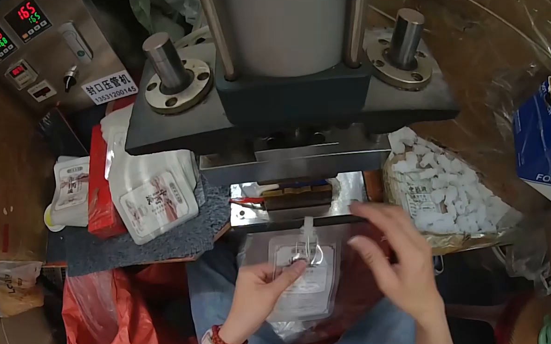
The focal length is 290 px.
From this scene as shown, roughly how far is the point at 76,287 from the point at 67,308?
7.7 centimetres

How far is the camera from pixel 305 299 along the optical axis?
35.1cm

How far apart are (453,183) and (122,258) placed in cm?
57.6

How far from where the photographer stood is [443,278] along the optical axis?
3.196 feet

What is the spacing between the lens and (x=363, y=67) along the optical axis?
0.524ft

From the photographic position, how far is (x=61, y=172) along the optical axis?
0.47 m

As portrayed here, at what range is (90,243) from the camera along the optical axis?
17.67 inches

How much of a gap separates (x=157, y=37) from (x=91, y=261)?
0.45 meters

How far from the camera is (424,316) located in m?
0.24

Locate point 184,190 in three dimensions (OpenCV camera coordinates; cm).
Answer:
(-14.9, 2.8, 45.1)

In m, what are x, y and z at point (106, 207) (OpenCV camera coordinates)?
(-0.287, 0.052, 0.425)

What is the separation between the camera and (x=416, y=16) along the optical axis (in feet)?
0.52

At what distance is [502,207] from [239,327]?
0.42 m

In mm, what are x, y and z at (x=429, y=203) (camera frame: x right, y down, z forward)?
(247, 43, 408)

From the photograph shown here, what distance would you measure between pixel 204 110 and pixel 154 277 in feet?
2.04

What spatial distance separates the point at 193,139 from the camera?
192mm

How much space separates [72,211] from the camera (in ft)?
1.43

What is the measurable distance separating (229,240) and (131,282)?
0.27 m
